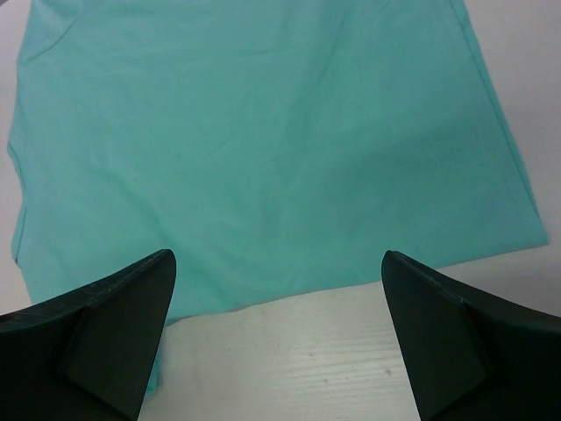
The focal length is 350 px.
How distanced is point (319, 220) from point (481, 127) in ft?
0.479

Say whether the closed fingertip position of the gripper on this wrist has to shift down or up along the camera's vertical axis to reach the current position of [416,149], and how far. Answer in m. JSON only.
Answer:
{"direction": "up", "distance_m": 0.067}

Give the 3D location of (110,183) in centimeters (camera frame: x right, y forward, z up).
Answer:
(-20.4, 41.8, 3.1)

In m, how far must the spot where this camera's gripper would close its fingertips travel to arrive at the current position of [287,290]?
0.173

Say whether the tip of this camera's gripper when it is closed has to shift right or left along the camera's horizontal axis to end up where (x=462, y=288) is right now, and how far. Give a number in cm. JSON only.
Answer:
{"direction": "right", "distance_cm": 5.5}

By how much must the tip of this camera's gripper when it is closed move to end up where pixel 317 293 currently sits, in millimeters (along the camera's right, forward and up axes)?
(37, 152, -55)

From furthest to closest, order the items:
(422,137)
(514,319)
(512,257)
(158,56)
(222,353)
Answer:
(158,56), (222,353), (422,137), (512,257), (514,319)

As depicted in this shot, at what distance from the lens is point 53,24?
1.634ft

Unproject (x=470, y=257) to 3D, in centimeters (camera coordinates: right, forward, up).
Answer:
(14.3, 25.6, -3.6)

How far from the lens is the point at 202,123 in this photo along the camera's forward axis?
36.9 centimetres

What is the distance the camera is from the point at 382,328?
27.7cm

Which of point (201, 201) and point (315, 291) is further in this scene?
point (201, 201)

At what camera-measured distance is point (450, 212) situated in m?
0.264

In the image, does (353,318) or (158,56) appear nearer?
(353,318)

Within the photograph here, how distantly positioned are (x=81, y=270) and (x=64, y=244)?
0.049 m

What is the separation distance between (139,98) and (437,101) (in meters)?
0.327

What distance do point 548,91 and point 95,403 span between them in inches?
12.46

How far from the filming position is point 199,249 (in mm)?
354

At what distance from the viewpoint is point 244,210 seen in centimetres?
33.7

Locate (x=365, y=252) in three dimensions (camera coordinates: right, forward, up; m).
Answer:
(0.073, 0.287, -0.036)

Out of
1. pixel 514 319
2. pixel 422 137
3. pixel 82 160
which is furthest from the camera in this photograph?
pixel 82 160

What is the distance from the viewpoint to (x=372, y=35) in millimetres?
301

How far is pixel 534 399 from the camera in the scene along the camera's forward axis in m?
0.061

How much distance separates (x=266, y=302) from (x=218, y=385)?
9.8 cm

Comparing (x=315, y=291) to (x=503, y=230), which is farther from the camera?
(x=315, y=291)

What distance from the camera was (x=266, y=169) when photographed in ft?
1.088

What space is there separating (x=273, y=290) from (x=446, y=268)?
14.7 centimetres
